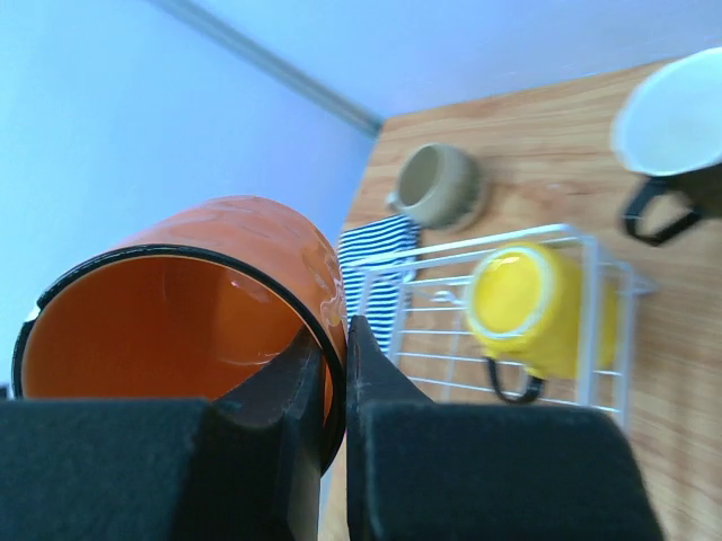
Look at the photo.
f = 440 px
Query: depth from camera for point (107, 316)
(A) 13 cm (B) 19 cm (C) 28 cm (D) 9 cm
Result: A
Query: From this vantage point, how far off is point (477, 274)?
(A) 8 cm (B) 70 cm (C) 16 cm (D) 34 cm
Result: D
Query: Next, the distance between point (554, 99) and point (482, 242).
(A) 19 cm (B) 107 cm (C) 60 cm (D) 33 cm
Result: A
